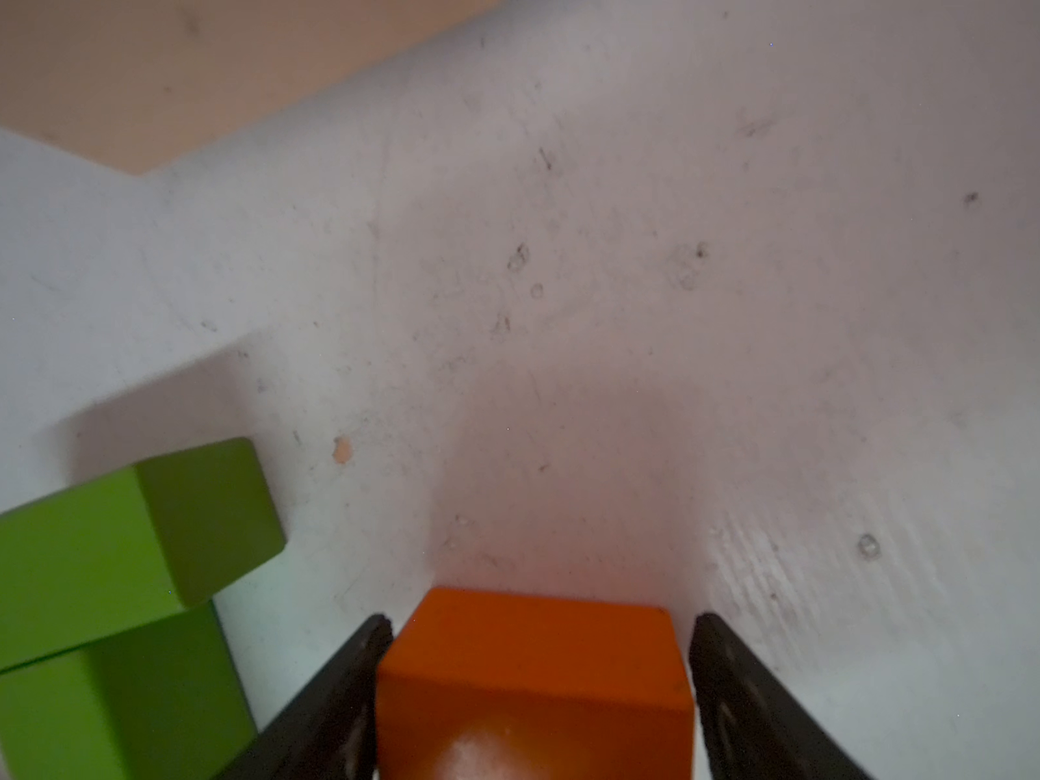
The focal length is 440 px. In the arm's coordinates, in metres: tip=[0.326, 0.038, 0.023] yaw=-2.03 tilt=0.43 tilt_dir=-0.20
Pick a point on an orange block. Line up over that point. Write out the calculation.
Orange block: pixel (523, 686)
Spot straight below the gripper: (551, 638)
Error right in the picture: about -0.002 m
Error up in the picture: about 0.002 m
Picture right, in the arm's axes = (cos(yaw), sin(yaw)) = (cos(-2.03), sin(-2.03)) = (-0.443, -0.896)
Picture up, in the arm's axes = (-sin(yaw), cos(yaw)) = (0.896, -0.443)
Move = error right * picture right + error up * picture up = -0.002 * (-0.443, -0.896) + 0.002 * (0.896, -0.443) = (0.003, 0.001) m
Goal = tip + move = (0.326, 0.038) + (0.003, 0.001) = (0.329, 0.039) m
Length of the move = sqrt(0.003^2 + 0.001^2) = 0.003 m
Lined up already (within 0.02 m)? 0.003 < 0.02, so yes
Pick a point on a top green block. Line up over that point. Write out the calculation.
Top green block: pixel (120, 550)
Spot straight below the gripper: (551, 638)
Error right in the picture: about -0.084 m
Error up in the picture: about 0.020 m
Picture right, in the arm's axes = (cos(yaw), sin(yaw)) = (cos(-2.03), sin(-2.03)) = (-0.443, -0.896)
Picture up, in the arm's axes = (-sin(yaw), cos(yaw)) = (0.896, -0.443)
Move = error right * picture right + error up * picture up = -0.084 * (-0.443, -0.896) + 0.020 * (0.896, -0.443) = (0.055, 0.066) m
Goal = tip + move = (0.326, 0.038) + (0.055, 0.066) = (0.381, 0.104) m
Length of the move = sqrt(0.055^2 + 0.066^2) = 0.086 m
Lined up already (within 0.02 m)? 0.086 >= 0.02, so no
